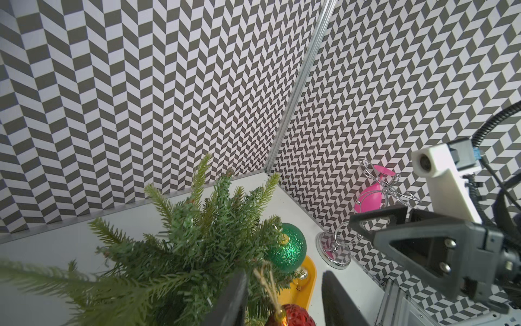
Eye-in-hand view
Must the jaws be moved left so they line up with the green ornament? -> No
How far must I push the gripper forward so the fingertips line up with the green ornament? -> 85 millimetres
